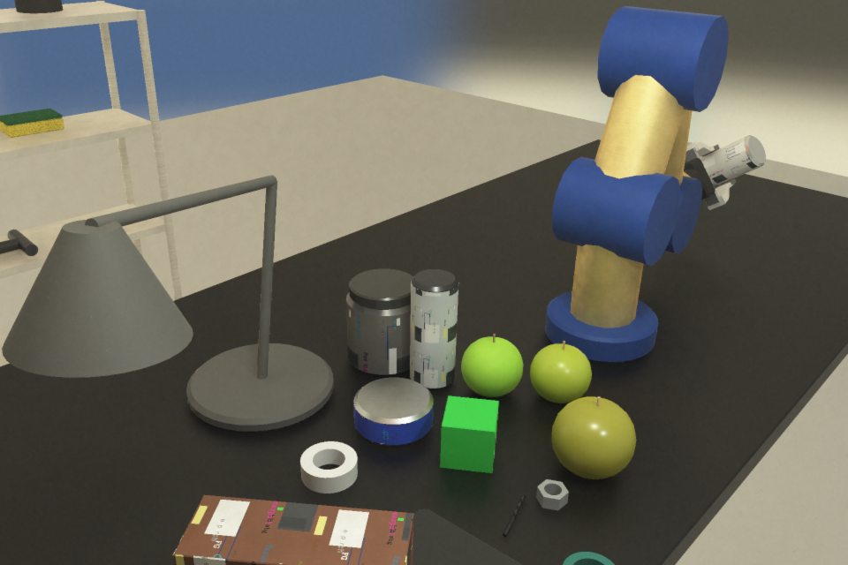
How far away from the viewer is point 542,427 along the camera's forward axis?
863 mm

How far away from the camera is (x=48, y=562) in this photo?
67.9 cm

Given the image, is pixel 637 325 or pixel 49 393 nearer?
pixel 49 393

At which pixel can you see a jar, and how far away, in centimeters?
[379, 321], 90.8 centimeters

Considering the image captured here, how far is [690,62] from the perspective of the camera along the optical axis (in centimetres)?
88.2

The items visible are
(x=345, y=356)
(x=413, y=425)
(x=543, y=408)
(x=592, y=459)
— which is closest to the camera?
(x=592, y=459)

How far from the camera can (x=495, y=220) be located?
4.598 ft

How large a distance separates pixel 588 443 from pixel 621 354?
0.25 meters

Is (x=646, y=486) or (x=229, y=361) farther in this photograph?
(x=229, y=361)

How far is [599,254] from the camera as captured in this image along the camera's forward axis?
95.4 cm

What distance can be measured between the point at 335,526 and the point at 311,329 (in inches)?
18.59

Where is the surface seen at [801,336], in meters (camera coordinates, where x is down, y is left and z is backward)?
(0.072, -0.499, -1.052)

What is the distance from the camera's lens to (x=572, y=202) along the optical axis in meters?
0.94

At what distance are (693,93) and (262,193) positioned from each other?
11.518ft

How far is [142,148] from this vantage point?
15.979 ft

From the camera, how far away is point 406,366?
947 millimetres

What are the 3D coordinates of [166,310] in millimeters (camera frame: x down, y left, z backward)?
(21, 196, -605)

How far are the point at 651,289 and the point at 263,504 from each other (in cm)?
73.8
